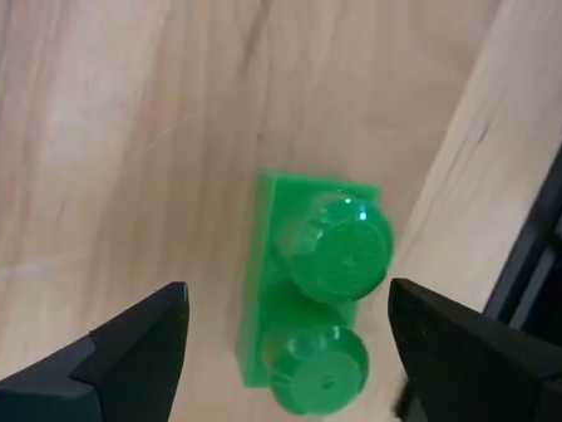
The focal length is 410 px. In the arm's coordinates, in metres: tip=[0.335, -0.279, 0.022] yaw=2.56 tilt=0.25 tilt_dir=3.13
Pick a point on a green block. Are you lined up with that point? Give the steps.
Green block: pixel (320, 249)
Spot straight below the gripper: (288, 301)
Gap right in the image ≈ 0.004 m
Gap up in the image ≈ 0.018 m
Image right, in the arm's axes = (cos(yaw), sin(yaw)) = (cos(2.56), sin(2.56)) = (-0.836, 0.549)
Image up, in the arm's axes = (-sin(yaw), cos(yaw)) = (-0.549, -0.836)
Move = gap right × image right + gap up × image up = 0.004 × (-0.836, 0.549) + 0.018 × (-0.549, -0.836) = (-0.013, -0.013) m
Goal = tip + move = (0.335, -0.279) + (-0.013, -0.013) = (0.322, -0.292) m
Distance to move = √((-0.013)² + (-0.013)²) = 0.018 m
Lined up (within 0.02 m)? 0.018 < 0.02, so yes
